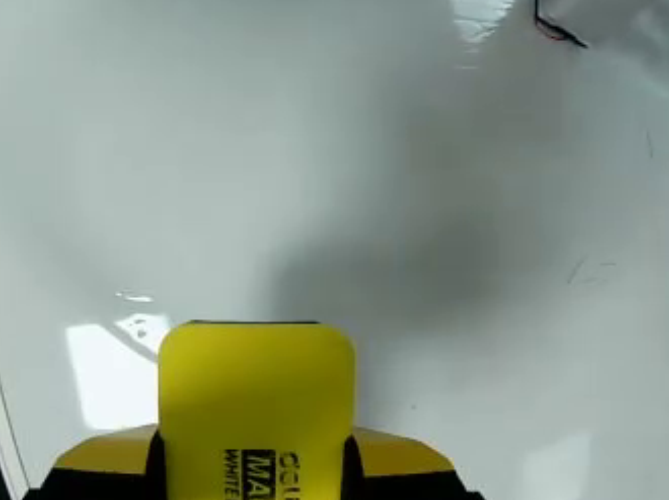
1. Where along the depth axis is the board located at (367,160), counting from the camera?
20.7 centimetres
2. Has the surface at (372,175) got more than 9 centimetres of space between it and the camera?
yes
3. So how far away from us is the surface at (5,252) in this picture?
17.5 centimetres
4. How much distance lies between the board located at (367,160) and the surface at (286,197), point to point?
4.4 centimetres
